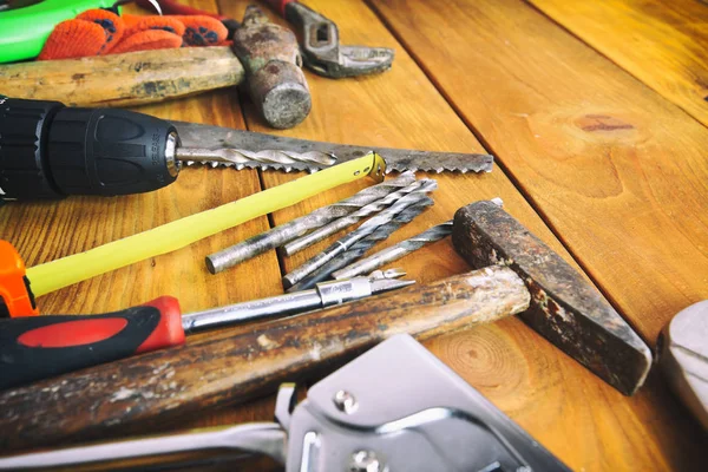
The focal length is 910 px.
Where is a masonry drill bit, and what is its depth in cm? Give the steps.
Pixel: (303, 224)
Opposite edges: (207, 267), (414, 175)
Size in the image = √((414 - 207)² + (267 - 175)²) = 227 px
Real size ≈ 10.9 cm
Distance = focal length · real size / size in the image = 910 · 10.9 / 227 = 43.7 cm
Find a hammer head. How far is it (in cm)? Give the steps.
Pixel: (556, 296)
Opposite edges: (459, 209), (643, 381)
Size in the image = √((643 - 459)² + (381 - 209)²) = 252 px
Real size ≈ 10.6 cm
Distance = focal length · real size / size in the image = 910 · 10.6 / 252 = 38.3 cm
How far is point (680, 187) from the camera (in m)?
0.485
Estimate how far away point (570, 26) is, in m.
0.654
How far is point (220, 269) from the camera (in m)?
0.422
